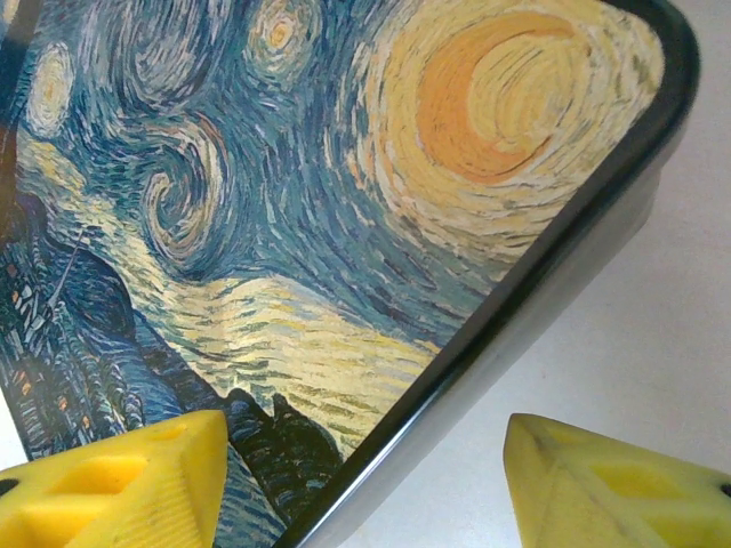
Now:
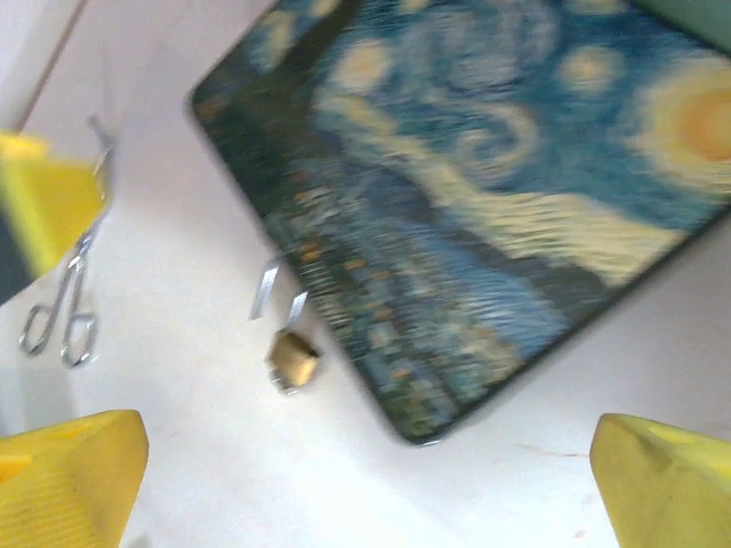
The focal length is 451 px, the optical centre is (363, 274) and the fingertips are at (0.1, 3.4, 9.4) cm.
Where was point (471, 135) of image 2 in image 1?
[155, 184]
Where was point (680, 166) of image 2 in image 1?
[427, 201]
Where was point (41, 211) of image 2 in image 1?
out of view
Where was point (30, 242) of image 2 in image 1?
out of view
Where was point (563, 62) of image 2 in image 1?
[250, 24]
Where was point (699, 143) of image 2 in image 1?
[452, 146]
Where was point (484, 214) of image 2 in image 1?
[179, 319]
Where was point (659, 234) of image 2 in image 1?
[406, 352]
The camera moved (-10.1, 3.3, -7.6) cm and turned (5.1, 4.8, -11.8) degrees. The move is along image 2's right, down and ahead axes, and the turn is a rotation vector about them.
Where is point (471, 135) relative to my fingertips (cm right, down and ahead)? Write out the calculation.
Match in image 1: (155, 184)
Lens distortion: small
Without the rotation = (155, 184) rotated by (-5.1, -4.8, 11.8) degrees = (131, 177)
Shift in x = 131 - 471 = -340 px
Pixels from centre = 131 - 363 = -232 px
Depth = (focal length * move right - pixels from centre * move ahead) / shift = (451 * (-10.1) - (-232) * (-7.6)) / (-340) = (-4555.1 - 1763.2) / (-340) = -6318.3 / (-340) = 18.6 cm
Right of the camera = (x - centre x) * depth / focal length = (471 - 363) * 18.6 / 451 = 4.5 cm
Down from the camera = (y - centre y) * depth / focal length = (135 - 274) * 18.6 / 451 = -5.7 cm
Offset = (right, down, depth) - fingertips = (4.5, -5.7, 18.6) - (0.1, 3.4, 9.4) = (4.4, -9.1, 9.2) cm
Would the fingertips close on that exact spot? no
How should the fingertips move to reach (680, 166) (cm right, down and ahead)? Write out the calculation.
Match in image 1: (427, 201)
Lens distortion: small
Without the rotation = (427, 201) rotated by (-5.1, -4.8, 11.8) degrees = (398, 252)
Shift in x = 398 - 680 = -282 px
Pixels from centre = 398 - 363 = 35 px
Depth = (focal length * move right - pixels from centre * move ahead) / shift = (451 * (-10.1) - 35 * (-7.6)) / (-282) = (-4555.1 - (-266)) / (-282) = -4289.1 / (-282) = 15.2 cm
Right of the camera = (x - centre x) * depth / focal length = (680 - 363) * 15.2 / 451 = 10.7 cm
Down from the camera = (y - centre y) * depth / focal length = (166 - 274) * 15.2 / 451 = -3.6 cm
Offset = (right, down, depth) - fingertips = (10.7, -3.6, 15.2) - (0.1, 3.4, 9.4) = (10.6, -7.0, 5.8) cm
Would the fingertips close on that exact spot? no
